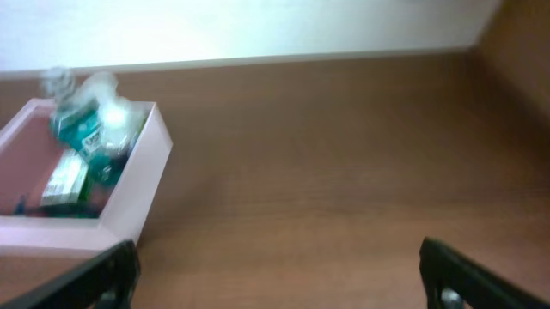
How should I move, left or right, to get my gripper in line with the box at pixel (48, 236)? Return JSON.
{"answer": "left"}
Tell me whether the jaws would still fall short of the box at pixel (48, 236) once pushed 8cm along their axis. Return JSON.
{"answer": true}
